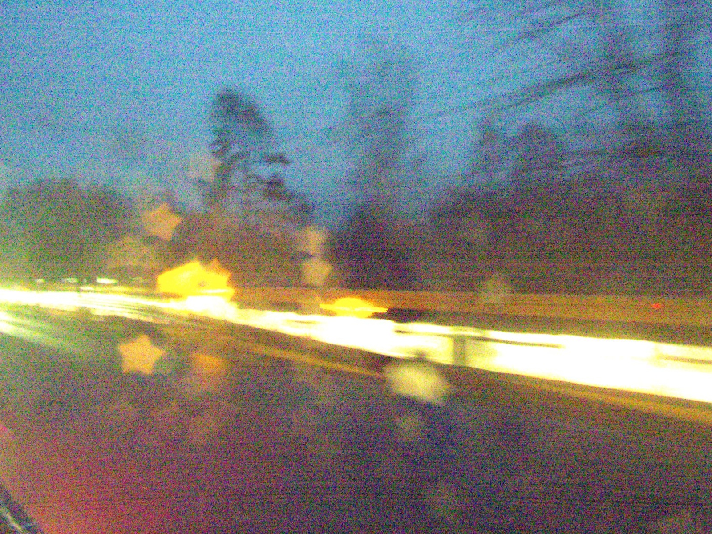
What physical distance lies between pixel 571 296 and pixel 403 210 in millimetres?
21242

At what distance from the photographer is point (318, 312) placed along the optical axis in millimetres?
15428

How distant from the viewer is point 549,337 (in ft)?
35.0

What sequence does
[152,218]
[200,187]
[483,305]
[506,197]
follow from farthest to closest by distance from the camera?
[152,218] > [200,187] > [506,197] > [483,305]

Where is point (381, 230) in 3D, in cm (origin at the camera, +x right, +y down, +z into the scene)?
(168, -240, 3012)

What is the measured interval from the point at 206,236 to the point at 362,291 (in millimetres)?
41247

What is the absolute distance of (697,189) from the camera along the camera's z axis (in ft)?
55.3

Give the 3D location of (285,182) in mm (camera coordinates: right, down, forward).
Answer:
(-6715, -7758, 41629)

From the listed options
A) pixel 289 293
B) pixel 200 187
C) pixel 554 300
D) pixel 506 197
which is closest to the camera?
pixel 554 300

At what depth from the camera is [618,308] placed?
972cm

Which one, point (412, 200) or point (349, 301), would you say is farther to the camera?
point (412, 200)

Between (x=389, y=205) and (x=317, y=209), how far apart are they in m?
13.6

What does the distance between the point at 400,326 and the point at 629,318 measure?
7.71 m

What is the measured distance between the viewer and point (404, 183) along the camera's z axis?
112 ft

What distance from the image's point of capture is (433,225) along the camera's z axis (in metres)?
56.0

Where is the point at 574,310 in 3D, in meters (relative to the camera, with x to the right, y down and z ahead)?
(4.95, 0.96, 10.24)

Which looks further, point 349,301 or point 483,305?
point 349,301

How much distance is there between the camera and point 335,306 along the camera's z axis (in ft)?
48.8

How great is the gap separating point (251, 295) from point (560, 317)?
11764 mm

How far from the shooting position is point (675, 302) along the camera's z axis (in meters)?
9.06

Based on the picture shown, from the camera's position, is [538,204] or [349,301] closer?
[349,301]

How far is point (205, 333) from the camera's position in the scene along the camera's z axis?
66.4ft

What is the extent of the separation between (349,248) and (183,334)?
48.1 m
